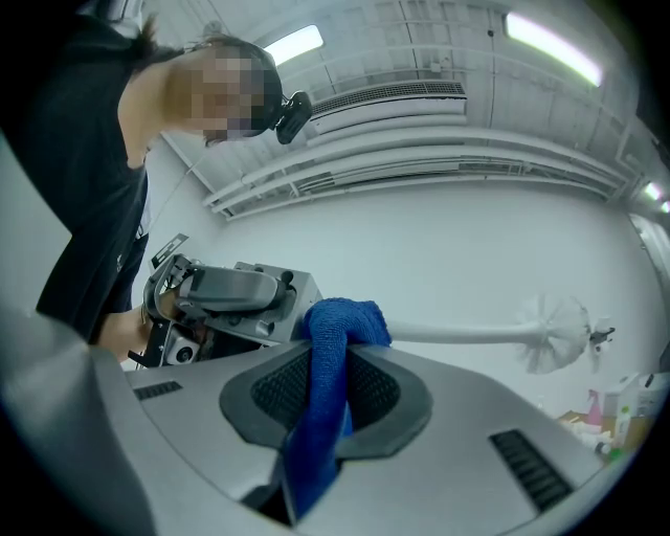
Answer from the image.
Operator: Say the depth of the cloth at (338, 320). Answer in inches. No need to be exact.
Robot: 4 inches
Operator: Okay, the spot at pixel (306, 155) versus the spot at pixel (312, 206): which one's closer to the camera?
Robot: the spot at pixel (306, 155)
Operator: Find the real distance, not the image one, between the spot at pixel (442, 217) and the cloth at (338, 320). Answer in inches. No need to be exact.
Robot: 53 inches
Operator: From this vantage point, how far off is the spot at pixel (442, 217) in inches? No need to be exact.
Robot: 42 inches
Operator: Give an estimate of the distance between the spot at pixel (406, 243) and the spot at pixel (312, 206). Answer in inches. No need to be exact.
Robot: 41 inches
Operator: Depth estimate for the spot at pixel (349, 240), please. Answer in inches. No need to be exact.
Robot: 49 inches
